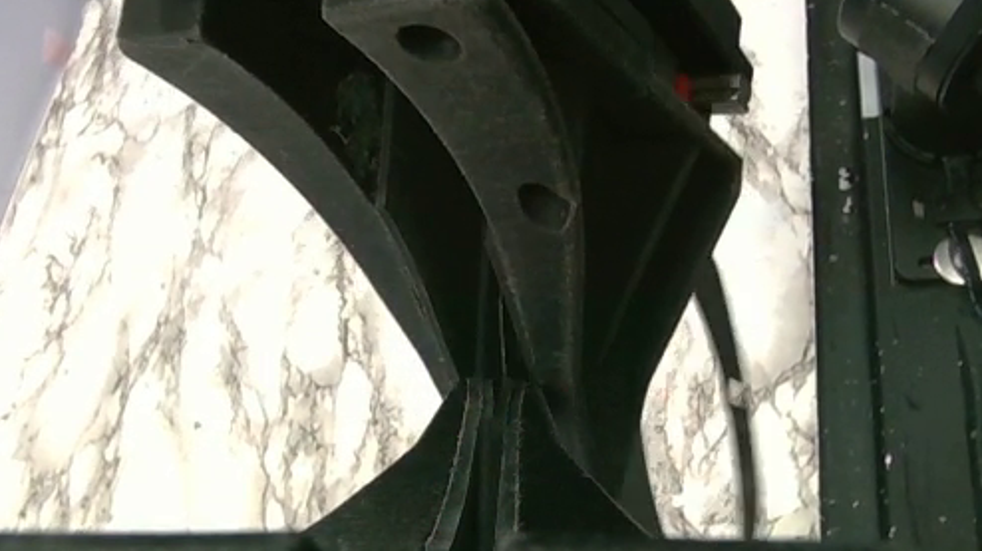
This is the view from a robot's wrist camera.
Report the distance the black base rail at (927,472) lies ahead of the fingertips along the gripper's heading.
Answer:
That'd be 10.4 cm.
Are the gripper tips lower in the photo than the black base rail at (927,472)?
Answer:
No.
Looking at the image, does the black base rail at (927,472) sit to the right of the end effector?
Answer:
yes
